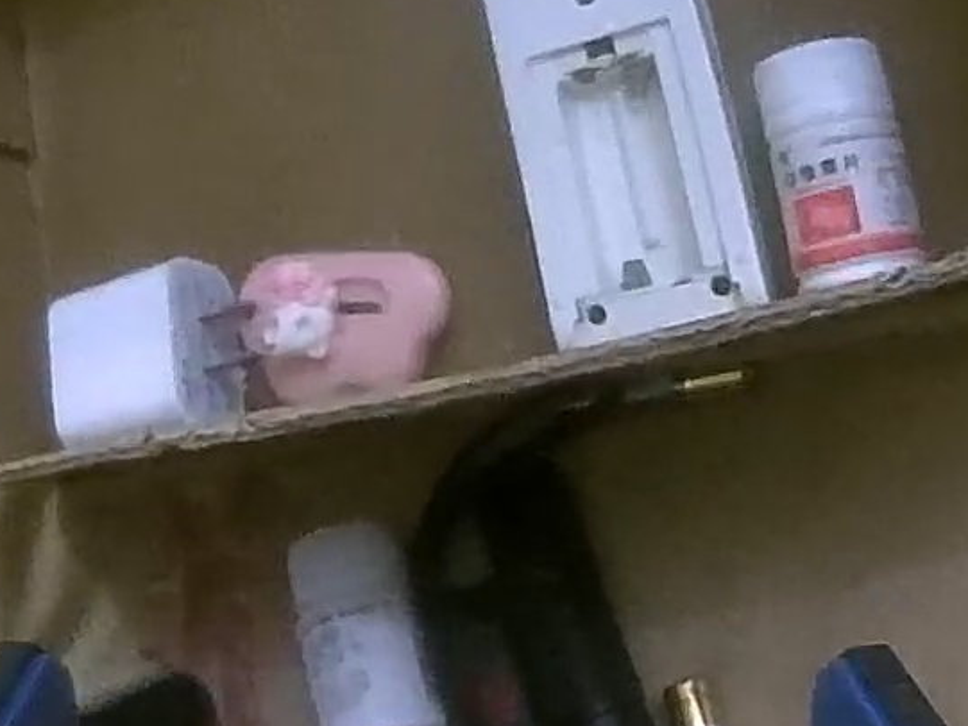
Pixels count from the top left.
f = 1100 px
**Question:** If the picture were flipped upside down, would the white pill bottle at (838, 168) be above the white charger?
**Answer:** no

**Question:** In a mirrored copy of this image, which would be further left, the white charger or the white pill bottle at (838, 168)?
**Answer:** the white pill bottle

**Question:** After turning the image a quarter turn clockwise, would the white charger sit above or below the white pill bottle at (838, 168)?
**Answer:** above

